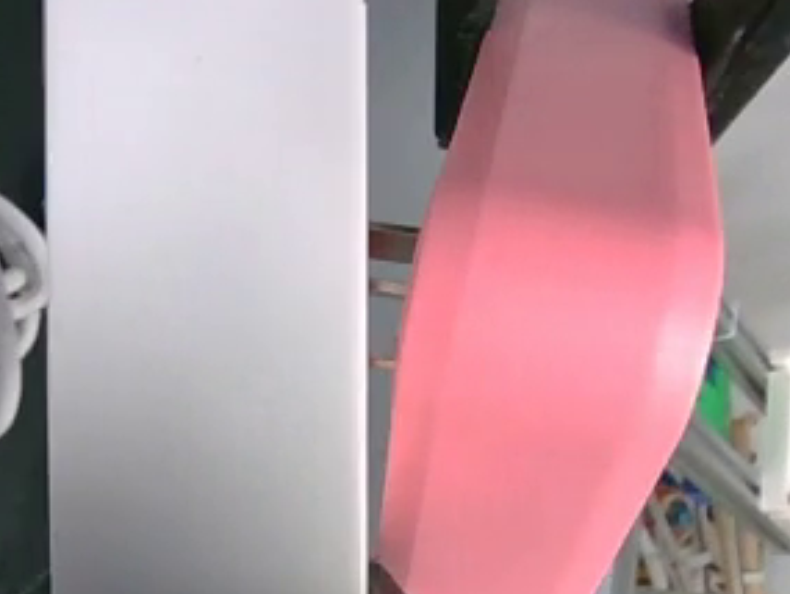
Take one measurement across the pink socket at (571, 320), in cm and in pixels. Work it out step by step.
Actual span ≈ 3.1 cm
Edge pixels: (412, 289), (711, 349)
Apparent span = √((711 − 412)² + (349 − 289)²) = 305 px
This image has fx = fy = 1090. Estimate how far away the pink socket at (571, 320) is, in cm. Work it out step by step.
Depth = focal length × actual span ÷ apparent span = 1090 × 3.1 ÷ 305 = 11.1 cm
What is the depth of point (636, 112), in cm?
13.1
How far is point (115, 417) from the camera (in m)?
0.105
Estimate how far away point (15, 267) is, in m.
0.348
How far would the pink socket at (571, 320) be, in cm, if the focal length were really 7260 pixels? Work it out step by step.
Depth = focal length × actual span ÷ apparent span = 7260 × 3.1 ÷ 305 = 73.8 cm
